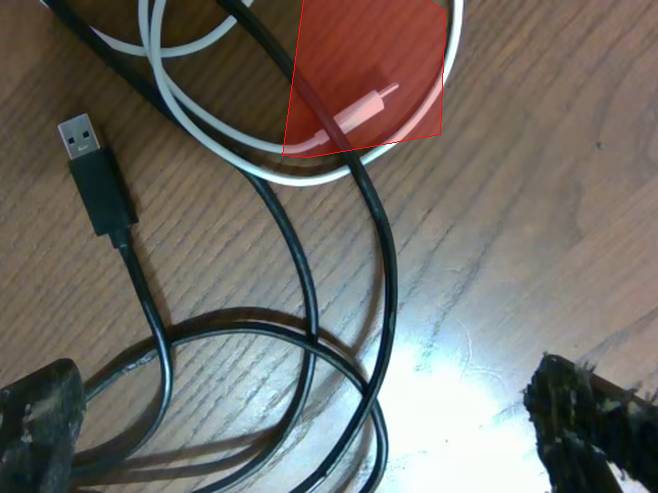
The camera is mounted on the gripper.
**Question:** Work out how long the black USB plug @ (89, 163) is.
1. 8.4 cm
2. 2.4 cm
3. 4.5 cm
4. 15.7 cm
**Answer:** 3

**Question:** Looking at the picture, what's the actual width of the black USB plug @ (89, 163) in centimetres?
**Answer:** 1.5 cm.

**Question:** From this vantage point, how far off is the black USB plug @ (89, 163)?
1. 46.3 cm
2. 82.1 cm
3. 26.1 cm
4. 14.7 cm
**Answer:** 4

